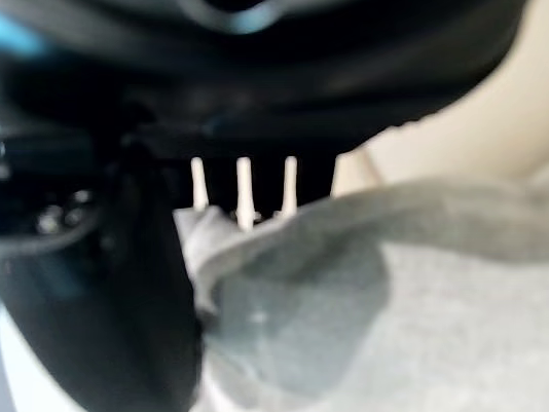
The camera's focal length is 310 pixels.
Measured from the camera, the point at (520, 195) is 5.5 inches away.
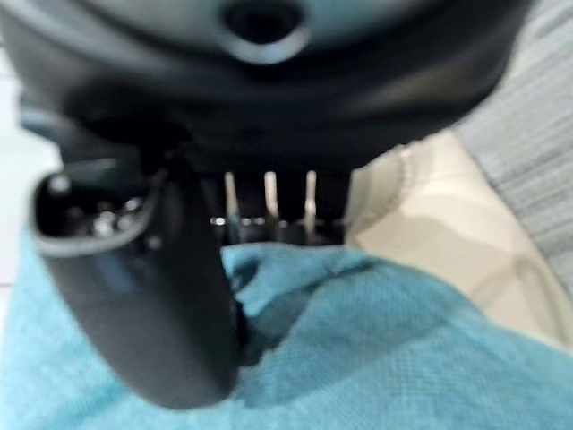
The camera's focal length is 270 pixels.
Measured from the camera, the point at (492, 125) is 19.9 inches away.
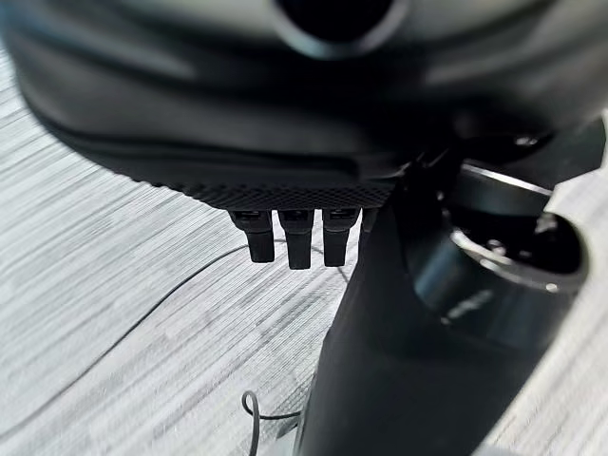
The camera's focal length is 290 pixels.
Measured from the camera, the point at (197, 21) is 1.6 inches away.
